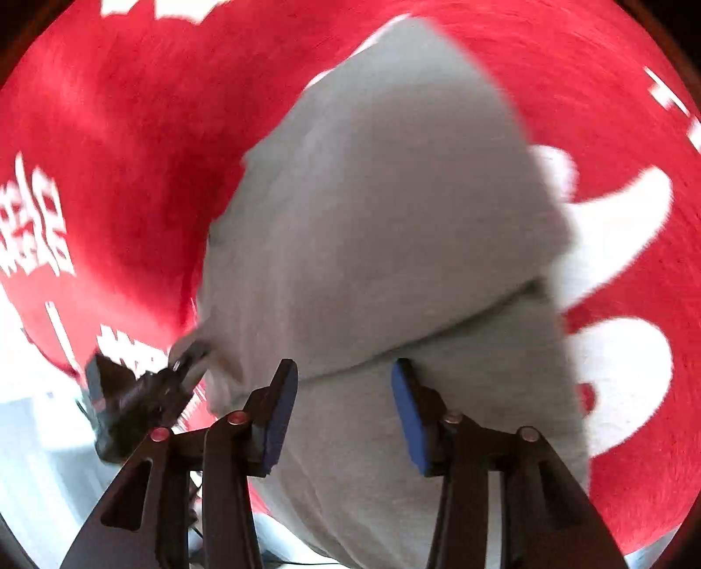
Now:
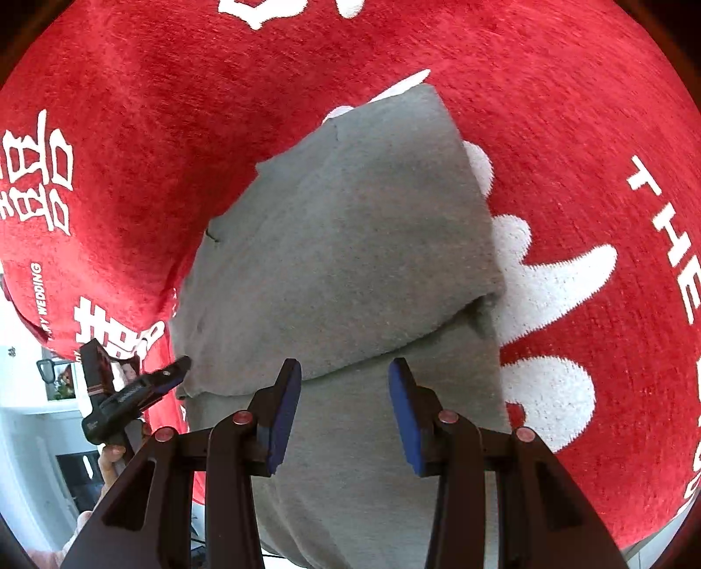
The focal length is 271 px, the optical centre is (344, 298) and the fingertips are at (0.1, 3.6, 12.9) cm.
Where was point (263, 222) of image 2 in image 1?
[263, 214]
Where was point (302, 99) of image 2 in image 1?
[273, 79]
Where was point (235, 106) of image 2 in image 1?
[205, 101]
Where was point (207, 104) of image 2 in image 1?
[174, 106]
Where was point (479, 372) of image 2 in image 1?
[544, 354]
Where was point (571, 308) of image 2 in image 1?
[636, 252]
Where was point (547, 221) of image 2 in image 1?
[583, 147]
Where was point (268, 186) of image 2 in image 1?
[258, 177]
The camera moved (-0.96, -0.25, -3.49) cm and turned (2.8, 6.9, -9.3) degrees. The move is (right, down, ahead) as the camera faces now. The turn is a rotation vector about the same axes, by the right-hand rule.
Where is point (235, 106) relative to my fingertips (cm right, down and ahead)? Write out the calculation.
Same point in image 1: (205, 101)
Lens distortion: too large to triangulate
Depth ≈ 20.0 cm
Right of the camera ≈ -10.7 cm
Down from the camera ≈ -19.0 cm
From the fingertips = (right, down, depth) - fingertips = (-10.7, -19.0, 20.0) - (0.1, 3.6, 12.9) = (-10.8, -22.6, 7.1) cm
Is that point where the fingertips would close? no
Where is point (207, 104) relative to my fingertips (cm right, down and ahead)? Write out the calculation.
Same point in image 1: (174, 106)
Lens distortion: too large to triangulate
Depth ≈ 18.4 cm
Right of the camera ≈ -13.2 cm
Down from the camera ≈ -18.6 cm
From the fingertips = (right, down, depth) - fingertips = (-13.2, -18.6, 18.4) - (0.1, 3.6, 12.9) = (-13.3, -22.2, 5.5) cm
Is that point where the fingertips would close? no
